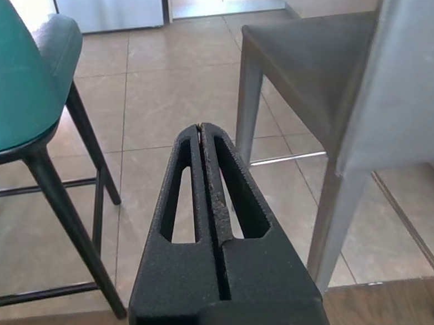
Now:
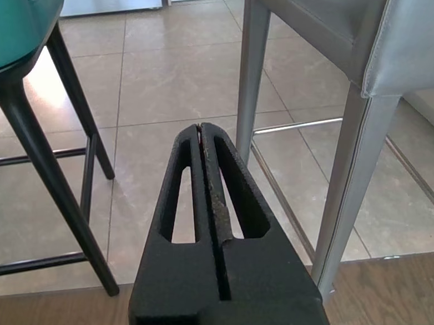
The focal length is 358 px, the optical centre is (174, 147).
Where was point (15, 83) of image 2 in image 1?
[41, 148]
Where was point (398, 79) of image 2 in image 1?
[365, 162]
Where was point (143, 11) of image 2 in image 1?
[145, 29]
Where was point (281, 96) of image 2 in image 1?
[277, 121]
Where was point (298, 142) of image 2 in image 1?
[292, 168]
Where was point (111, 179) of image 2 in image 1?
[117, 205]
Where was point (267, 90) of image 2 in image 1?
[264, 114]
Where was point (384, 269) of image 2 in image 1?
[368, 294]
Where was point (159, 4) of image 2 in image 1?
[160, 23]
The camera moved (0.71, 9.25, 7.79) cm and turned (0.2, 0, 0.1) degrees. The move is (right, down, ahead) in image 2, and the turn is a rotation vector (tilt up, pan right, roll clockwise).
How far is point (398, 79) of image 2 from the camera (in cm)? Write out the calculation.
Same point in image 1: (365, 162)
Lens distortion: small
With the camera's turn undone = (365, 162) rotated by (-0.2, 0, -0.1) degrees = (365, 163)
Parallax in y = 163 − 79 = 84 px
Pixels from centre = 163 − 147 = 16 px
Depth = (focal length × move down − pixels from centre × move ahead) / parallax = (358 × 9.25 − 16 × 7.79) / 84 = (3311.5 − 124.64) / 84 = 3186.86 / 84 = 37.9 cm
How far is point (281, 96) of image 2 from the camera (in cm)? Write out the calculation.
Same point in image 1: (277, 121)
Lens distortion: small
With the camera's turn undone = (277, 121) rotated by (-0.2, 0, -0.1) degrees = (277, 122)
Parallax in y = 122 − 96 = 26 px
Pixels from centre = 122 − 147 = -25 px
Depth = (focal length × move down − pixels from centre × move ahead) / parallax = (358 × 9.25 − (-25) × 7.79) / 26 = (3311.5 − (-194.75)) / 26 = 3506.25 / 26 = 134.9 cm
